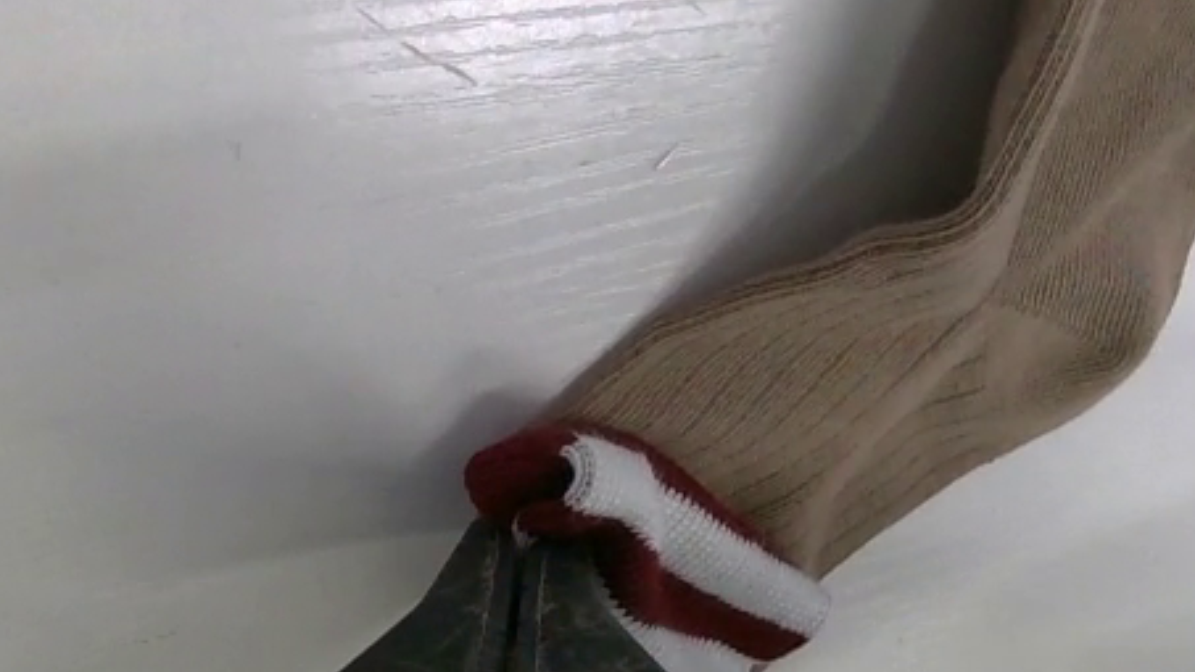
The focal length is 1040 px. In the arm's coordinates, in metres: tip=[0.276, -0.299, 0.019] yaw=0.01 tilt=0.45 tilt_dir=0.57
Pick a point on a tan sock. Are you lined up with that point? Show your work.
Tan sock: at (837, 388)
Going straight down, the gripper lands at: (510, 512)
Offset right in the picture ≈ 0.051 m
Offset up in the picture ≈ 0.013 m
Picture right, in the arm's axes = (cos(yaw), sin(yaw)) = (cos(0.01), sin(0.01)) = (1.000, 0.010)
Picture up, in the arm's axes = (-sin(yaw), cos(yaw)) = (-0.010, 1.000)
Move = offset right × picture right + offset up × picture up = 0.051 × (1.000, 0.010) + 0.013 × (-0.010, 1.000) = (0.051, 0.014) m
Target = tip + move = (0.276, -0.299) + (0.051, 0.014) = (0.327, -0.285) m
Length of the move = √(0.051² + 0.014²) = 0.053 m
Lined up (within 0.02 m)? 0.053 ≥ 0.02, so no
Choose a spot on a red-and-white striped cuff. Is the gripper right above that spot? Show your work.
Red-and-white striped cuff: at (697, 586)
Going straight down, the gripper lands at: (510, 512)
Offset right in the picture ≈ 0.025 m
Offset up in the picture ≈ -0.012 m
Picture right, in the arm's axes = (cos(yaw), sin(yaw)) = (cos(0.01), sin(0.01)) = (1.000, 0.010)
Picture up, in the arm's axes = (-sin(yaw), cos(yaw)) = (-0.010, 1.000)
Move = offset right × picture right + offset up × picture up = 0.025 × (1.000, 0.010) + (-0.012) × (-0.010, 1.000) = (0.025, -0.012) m
Target = tip + move = (0.276, -0.299) + (0.025, -0.012) = (0.301, -0.311) m
Length of the move = √(0.025² + (-0.012)²) = 0.028 m
Lined up (within 0.02 m)? 0.028 ≥ 0.02, so no
